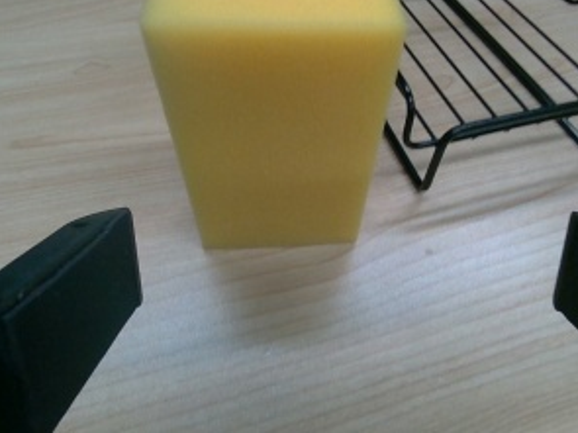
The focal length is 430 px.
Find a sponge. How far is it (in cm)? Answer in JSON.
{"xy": [273, 36], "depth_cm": 11.0}
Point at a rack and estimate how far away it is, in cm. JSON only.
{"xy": [512, 85], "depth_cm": 27.3}
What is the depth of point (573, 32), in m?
0.312
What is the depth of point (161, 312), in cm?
17.3
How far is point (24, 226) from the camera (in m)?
0.193
